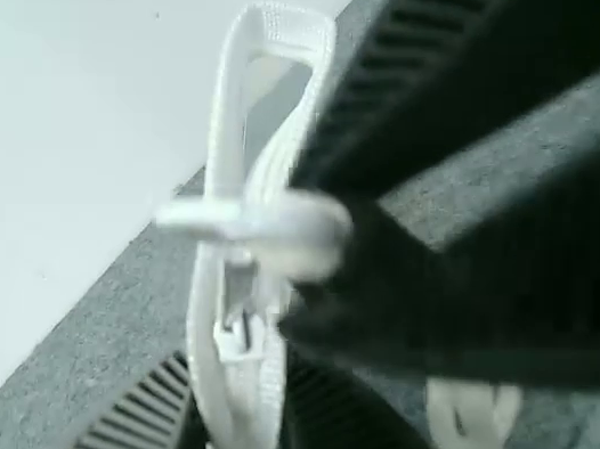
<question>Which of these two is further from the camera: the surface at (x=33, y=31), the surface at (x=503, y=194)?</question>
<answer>the surface at (x=33, y=31)</answer>
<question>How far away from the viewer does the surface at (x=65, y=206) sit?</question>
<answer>41.9 centimeters</answer>
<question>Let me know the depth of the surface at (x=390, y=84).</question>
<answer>7.3 centimeters</answer>
